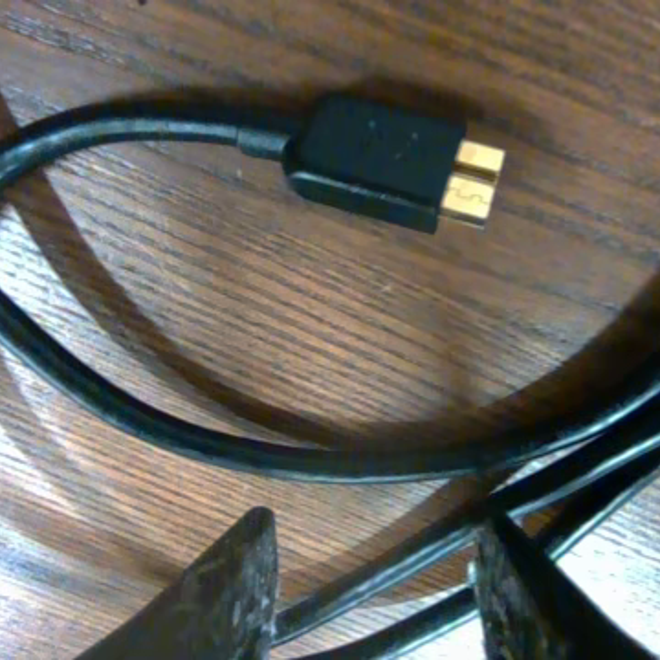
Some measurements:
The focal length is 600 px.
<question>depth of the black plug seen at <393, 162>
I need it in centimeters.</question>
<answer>Around 7.8 centimeters.</answer>
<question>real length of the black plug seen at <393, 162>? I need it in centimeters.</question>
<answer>Around 2.7 centimeters.</answer>
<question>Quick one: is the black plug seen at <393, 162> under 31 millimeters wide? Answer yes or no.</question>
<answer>Yes.</answer>
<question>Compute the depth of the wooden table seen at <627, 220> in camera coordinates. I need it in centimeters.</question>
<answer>Around 8.9 centimeters.</answer>
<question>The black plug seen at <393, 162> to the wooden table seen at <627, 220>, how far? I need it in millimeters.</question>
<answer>Around 38 millimeters.</answer>
